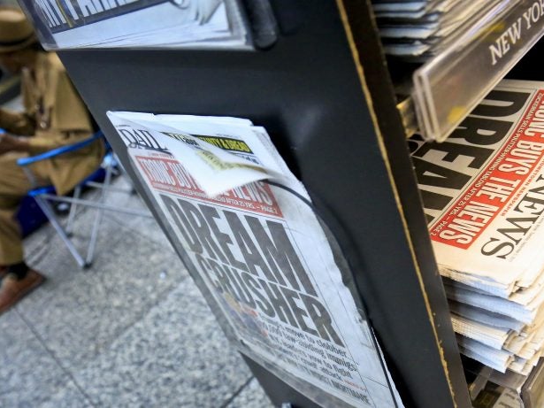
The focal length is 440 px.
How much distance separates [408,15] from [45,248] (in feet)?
8.68

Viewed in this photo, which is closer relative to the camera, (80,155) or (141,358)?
(141,358)

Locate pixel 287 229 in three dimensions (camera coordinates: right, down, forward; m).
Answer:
(0.02, 0.03, 0.47)

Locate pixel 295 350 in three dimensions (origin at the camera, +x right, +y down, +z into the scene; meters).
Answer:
(0.04, 0.23, 0.70)

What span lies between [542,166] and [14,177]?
2201 millimetres

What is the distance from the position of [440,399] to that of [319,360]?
192mm

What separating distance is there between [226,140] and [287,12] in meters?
0.15

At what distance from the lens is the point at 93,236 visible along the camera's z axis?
2.23 m

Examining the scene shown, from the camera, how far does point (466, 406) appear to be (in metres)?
0.53

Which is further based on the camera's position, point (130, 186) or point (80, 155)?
point (130, 186)

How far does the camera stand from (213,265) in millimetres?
698

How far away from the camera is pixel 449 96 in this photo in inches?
13.2

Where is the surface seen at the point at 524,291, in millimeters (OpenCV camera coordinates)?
(247, 86, 428)

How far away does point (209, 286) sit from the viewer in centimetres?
79

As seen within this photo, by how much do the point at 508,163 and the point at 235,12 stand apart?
444mm

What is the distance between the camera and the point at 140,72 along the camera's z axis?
495mm

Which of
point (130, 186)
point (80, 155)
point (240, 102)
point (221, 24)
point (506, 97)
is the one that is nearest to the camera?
point (221, 24)

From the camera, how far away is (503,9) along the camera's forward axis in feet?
1.22

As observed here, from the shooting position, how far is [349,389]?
25.6 inches

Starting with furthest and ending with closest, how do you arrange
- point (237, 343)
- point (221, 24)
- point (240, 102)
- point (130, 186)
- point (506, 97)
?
point (130, 186), point (237, 343), point (506, 97), point (240, 102), point (221, 24)

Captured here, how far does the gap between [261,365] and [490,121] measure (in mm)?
640

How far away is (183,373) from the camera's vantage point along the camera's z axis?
147 centimetres
